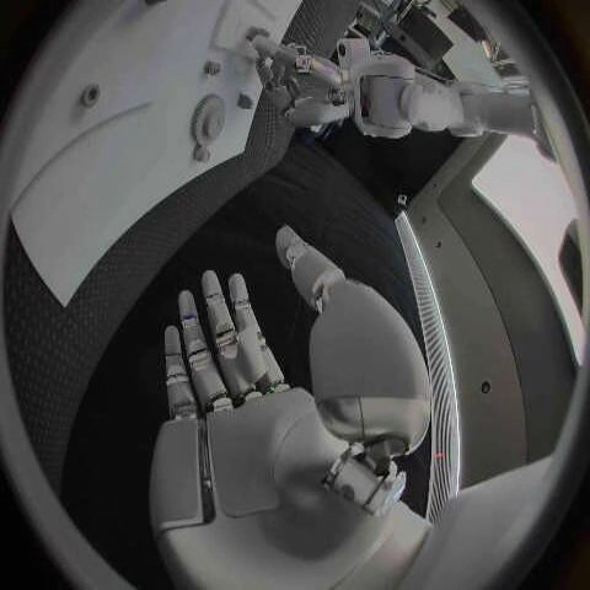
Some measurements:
**Question:** How far away does the spot at pixel (171, 138) sit from the point where this was shot? (Unit: cm) Return JSON.
**Answer:** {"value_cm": 12.8}

**Question:** How far away does the spot at pixel (189, 125) sit from the point where this was shot? (Unit: cm) Return JSON.
**Answer:** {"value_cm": 14.3}

**Question:** What's the distance between the spot at pixel (171, 138) and the spot at pixel (189, 125)? (Unit: cm) Return JSON.
**Answer:** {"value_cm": 3.0}

